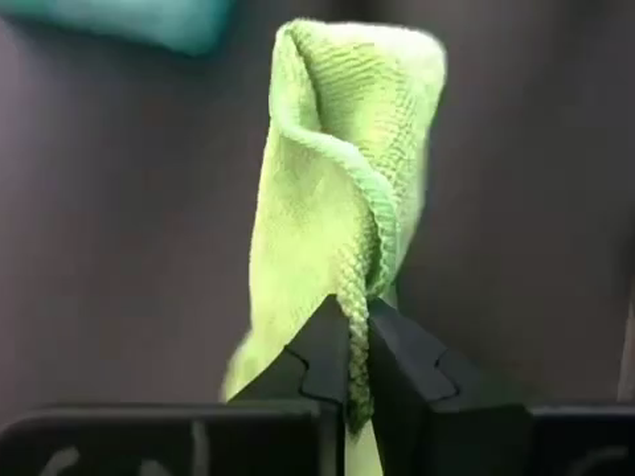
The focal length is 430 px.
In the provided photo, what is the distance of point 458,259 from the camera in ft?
0.866

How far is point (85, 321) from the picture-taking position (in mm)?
294

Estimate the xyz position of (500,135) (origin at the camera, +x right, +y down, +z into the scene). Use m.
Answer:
(0.118, -0.066, 0.276)

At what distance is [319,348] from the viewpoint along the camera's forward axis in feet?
0.244

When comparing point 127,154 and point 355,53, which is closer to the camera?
point 355,53

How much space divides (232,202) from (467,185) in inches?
6.15

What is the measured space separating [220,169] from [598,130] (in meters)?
0.248

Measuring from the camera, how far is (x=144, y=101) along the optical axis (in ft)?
1.065

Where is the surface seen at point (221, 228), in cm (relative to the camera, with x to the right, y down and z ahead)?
(-6.6, -0.7, 29.3)

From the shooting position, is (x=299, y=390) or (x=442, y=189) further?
(x=442, y=189)

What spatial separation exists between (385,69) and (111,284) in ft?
0.832

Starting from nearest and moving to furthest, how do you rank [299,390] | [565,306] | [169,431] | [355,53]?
[169,431] < [299,390] < [355,53] < [565,306]

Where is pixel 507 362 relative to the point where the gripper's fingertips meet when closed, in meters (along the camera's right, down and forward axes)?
(0.101, 0.053, 0.138)

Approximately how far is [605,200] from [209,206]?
25.2 centimetres

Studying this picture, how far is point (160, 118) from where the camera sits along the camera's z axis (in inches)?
12.57

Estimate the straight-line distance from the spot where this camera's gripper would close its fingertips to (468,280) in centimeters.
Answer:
17.2

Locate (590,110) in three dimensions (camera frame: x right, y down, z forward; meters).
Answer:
(0.173, -0.081, 0.270)

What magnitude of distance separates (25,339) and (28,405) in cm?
4.5

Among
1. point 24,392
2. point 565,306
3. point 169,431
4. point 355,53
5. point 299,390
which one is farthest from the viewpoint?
point 24,392

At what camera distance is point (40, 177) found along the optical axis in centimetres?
32.5

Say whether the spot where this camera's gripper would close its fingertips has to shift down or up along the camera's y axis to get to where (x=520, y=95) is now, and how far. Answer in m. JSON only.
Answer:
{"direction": "up", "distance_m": 0.113}

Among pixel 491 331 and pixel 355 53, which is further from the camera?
pixel 491 331

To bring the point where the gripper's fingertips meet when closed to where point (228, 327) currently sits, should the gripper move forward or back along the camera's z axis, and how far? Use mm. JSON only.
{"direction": "forward", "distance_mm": 168}

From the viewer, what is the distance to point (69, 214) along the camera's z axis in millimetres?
314

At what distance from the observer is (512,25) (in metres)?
0.291

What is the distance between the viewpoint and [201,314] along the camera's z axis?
0.926 feet

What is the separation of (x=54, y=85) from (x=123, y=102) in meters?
0.067
